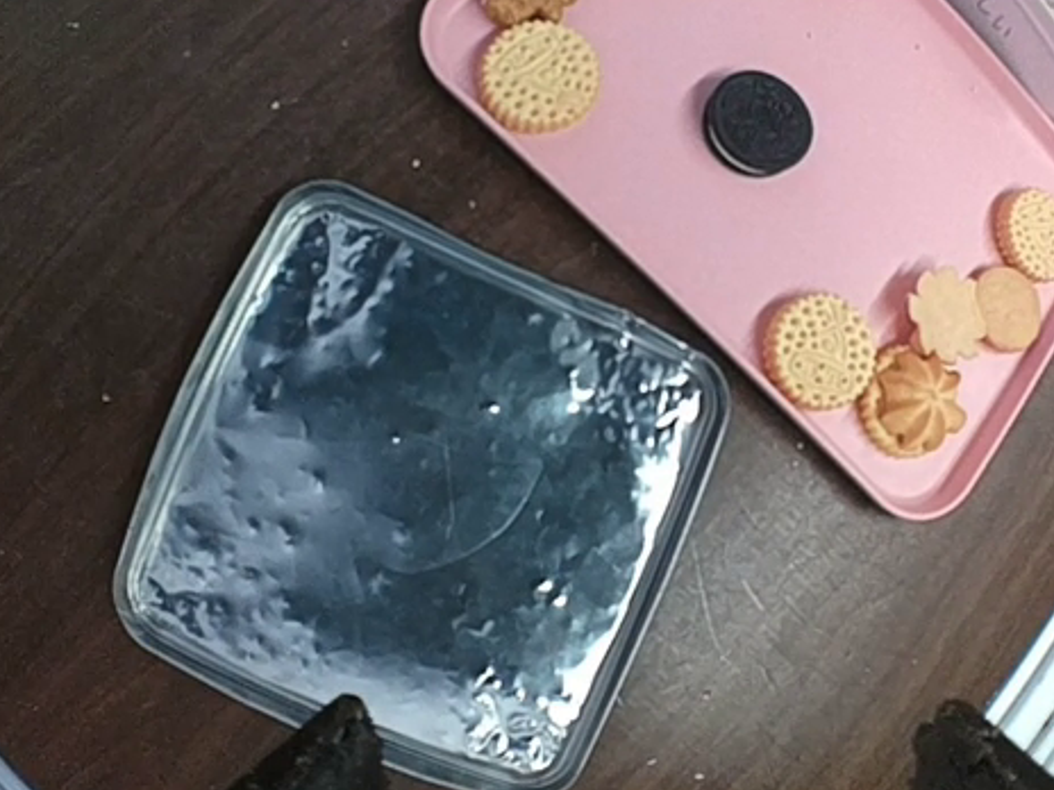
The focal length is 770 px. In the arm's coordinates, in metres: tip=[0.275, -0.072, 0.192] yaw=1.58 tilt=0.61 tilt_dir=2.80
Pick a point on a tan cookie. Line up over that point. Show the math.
Tan cookie: at (539, 66)
Spot straight below the gripper: (533, 569)
Offset right in the image ≈ -0.004 m
Offset up in the image ≈ 0.190 m
Image right, in the arm's axes = (cos(yaw), sin(yaw)) = (cos(1.58), sin(1.58)) = (-0.009, 1.000)
Image up, in the arm's axes = (-sin(yaw), cos(yaw)) = (-1.000, -0.009)
Move = offset right × image right + offset up × image up = -0.004 × (-0.009, 1.000) + 0.190 × (-1.000, -0.009) = (-0.190, -0.006) m
New position = tip + move = (0.275, -0.072) + (-0.190, -0.006) = (0.085, -0.078) m
Length of the move = √((-0.190)² + (-0.006)²) = 0.190 m
Lined up before moving (within 0.02 m)? 0.190 ≥ 0.02, so no
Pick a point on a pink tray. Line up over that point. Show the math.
Pink tray: at (927, 130)
Spot straight below the gripper: (533, 569)
Offset right in the image ≈ 0.180 m
Offset up in the image ≈ 0.194 m
Image right, in the arm's axes = (cos(yaw), sin(yaw)) = (cos(1.58), sin(1.58)) = (-0.009, 1.000)
Image up, in the arm's axes = (-sin(yaw), cos(yaw)) = (-1.000, -0.009)
Move = offset right × image right + offset up × image up = 0.180 × (-0.009, 1.000) + 0.194 × (-1.000, -0.009) = (-0.196, 0.178) m
New position = tip + move = (0.275, -0.072) + (-0.196, 0.178) = (0.079, 0.106) m
Length of the move = √((-0.196)² + 0.178²) = 0.265 m
Lined up before moving (within 0.02 m)? 0.265 ≥ 0.02, so no
